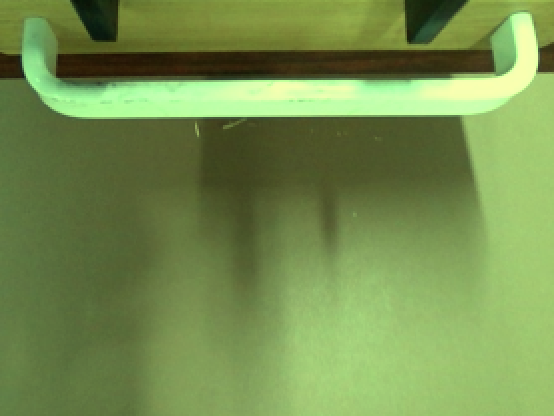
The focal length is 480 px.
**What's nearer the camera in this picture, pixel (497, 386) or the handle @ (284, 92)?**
The handle @ (284, 92).

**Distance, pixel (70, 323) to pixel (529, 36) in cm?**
25.1 cm.

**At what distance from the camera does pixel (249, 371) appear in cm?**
26.3 cm.

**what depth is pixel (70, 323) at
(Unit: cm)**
26.1 cm.

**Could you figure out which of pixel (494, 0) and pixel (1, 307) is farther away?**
Pixel (1, 307).

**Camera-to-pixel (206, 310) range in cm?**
27.2 cm.

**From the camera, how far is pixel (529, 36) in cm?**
16.3 cm.

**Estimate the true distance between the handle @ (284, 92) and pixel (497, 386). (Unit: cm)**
21.9 cm.

